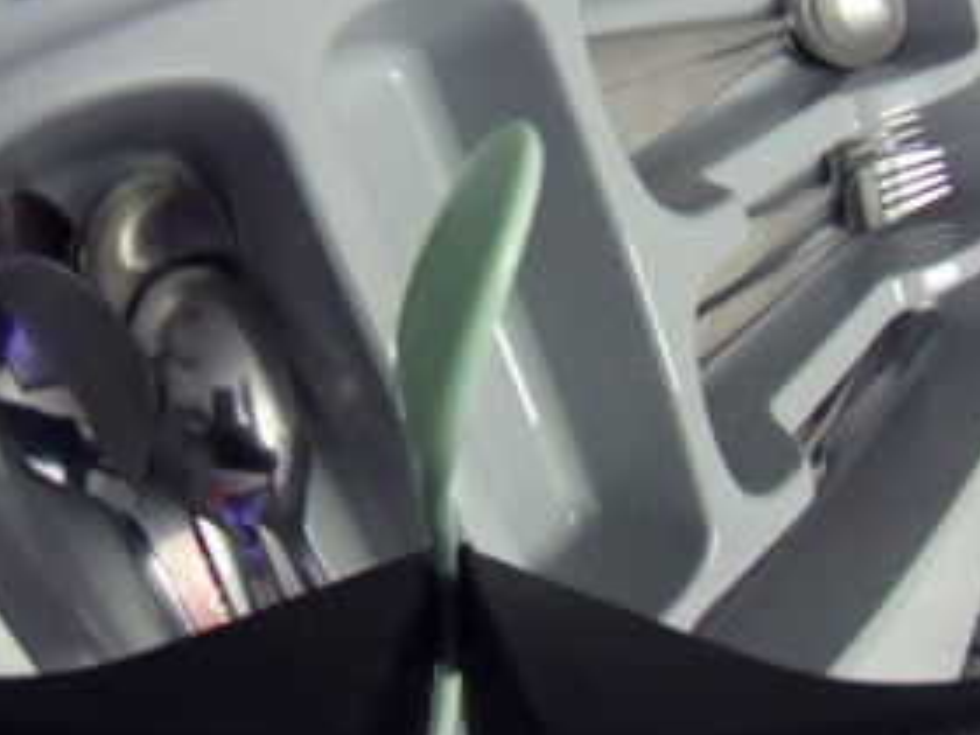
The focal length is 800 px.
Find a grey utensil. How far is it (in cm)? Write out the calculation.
Position in the image: (236, 435)
Opposite edges: (170, 452), (301, 413)
Size in pixels = √((301 - 170)² + (452 - 413)²) = 137 px
Physical size ≈ 2.4 cm
Distance from the camera = focal length × physical size / size in pixels = 800 × 2.4 / 137 = 14.0 cm
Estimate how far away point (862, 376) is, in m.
0.269
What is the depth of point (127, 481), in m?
0.116
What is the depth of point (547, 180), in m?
0.145
